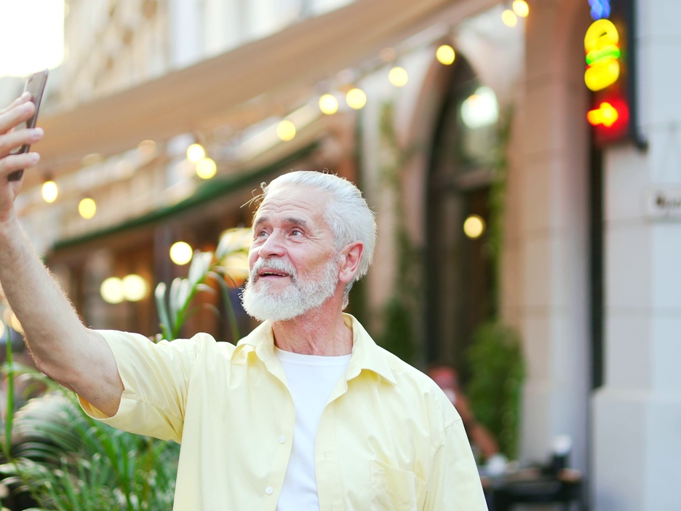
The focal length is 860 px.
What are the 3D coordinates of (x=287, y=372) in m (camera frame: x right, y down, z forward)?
(-0.13, 0.29, 2.11)

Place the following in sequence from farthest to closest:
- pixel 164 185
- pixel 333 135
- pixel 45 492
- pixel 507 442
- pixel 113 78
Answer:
pixel 113 78, pixel 164 185, pixel 333 135, pixel 507 442, pixel 45 492

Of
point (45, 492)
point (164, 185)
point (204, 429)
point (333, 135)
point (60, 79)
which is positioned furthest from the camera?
point (60, 79)

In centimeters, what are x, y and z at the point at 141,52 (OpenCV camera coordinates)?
(-478, -486, 2053)

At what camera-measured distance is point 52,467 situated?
11.6ft

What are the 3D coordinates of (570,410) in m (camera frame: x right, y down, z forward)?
(1.74, 1.17, 6.54)

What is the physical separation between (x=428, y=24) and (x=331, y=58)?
837 mm

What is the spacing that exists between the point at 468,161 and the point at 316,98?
171 centimetres

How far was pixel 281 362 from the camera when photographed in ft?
7.01

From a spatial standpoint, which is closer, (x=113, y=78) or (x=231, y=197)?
(x=231, y=197)

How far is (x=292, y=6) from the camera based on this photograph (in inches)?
462

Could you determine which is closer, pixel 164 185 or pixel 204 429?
pixel 204 429

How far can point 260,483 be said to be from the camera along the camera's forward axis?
1919mm

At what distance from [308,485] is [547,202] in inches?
196

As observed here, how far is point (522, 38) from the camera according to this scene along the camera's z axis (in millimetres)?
7063

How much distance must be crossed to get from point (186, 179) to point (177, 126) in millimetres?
8201

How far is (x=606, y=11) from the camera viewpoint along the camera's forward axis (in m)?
5.56

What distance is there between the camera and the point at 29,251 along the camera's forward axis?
1.63 meters

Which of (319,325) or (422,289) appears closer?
(319,325)

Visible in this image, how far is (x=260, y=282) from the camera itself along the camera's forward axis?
2154 millimetres

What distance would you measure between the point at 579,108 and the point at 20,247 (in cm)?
568

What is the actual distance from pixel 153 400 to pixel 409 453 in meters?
0.61

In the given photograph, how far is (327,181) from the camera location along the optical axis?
7.46ft
